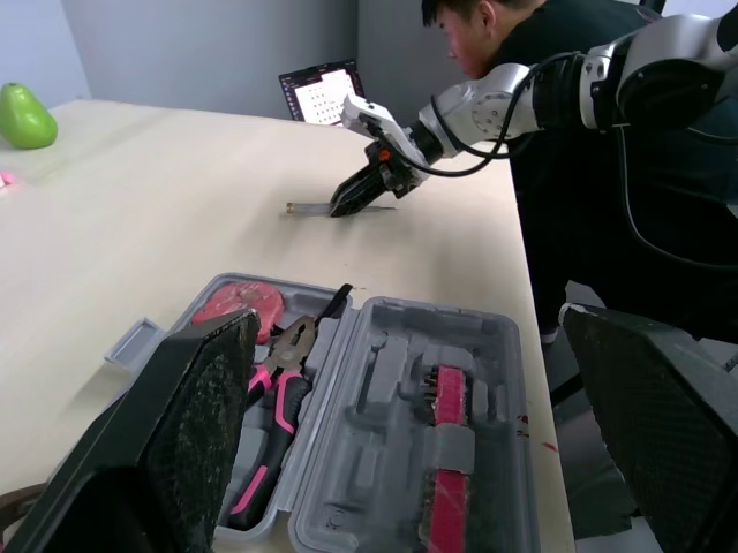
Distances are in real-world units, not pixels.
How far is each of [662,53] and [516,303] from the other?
206mm

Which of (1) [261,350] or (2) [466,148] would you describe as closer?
(1) [261,350]

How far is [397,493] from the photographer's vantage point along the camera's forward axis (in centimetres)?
23.7

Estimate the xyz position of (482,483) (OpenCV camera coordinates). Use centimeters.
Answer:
(5.8, 11.1, 24.2)

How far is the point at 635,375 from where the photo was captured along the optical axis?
0.246 feet

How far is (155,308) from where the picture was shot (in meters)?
0.366

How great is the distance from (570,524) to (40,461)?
29.7 cm

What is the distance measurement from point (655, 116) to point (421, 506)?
31.6 cm

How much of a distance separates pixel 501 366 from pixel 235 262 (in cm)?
26.0

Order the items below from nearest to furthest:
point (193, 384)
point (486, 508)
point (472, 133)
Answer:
point (193, 384) → point (486, 508) → point (472, 133)

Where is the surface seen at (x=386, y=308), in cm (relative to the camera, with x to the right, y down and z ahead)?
(0.9, 2.3, 34.4)

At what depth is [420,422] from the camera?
27.3cm

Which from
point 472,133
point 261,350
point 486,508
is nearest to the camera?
point 486,508

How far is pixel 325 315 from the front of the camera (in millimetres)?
339

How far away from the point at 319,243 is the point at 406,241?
88 millimetres

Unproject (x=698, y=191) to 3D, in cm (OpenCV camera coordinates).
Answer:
(50.4, -13.6, 69.7)

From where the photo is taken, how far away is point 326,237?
0.467 m

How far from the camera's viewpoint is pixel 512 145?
475 millimetres

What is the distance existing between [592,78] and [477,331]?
216mm

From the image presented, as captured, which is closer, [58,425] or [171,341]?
[171,341]

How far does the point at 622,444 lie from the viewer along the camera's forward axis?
80mm

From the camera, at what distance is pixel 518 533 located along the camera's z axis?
215mm

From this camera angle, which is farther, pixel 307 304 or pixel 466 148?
pixel 466 148
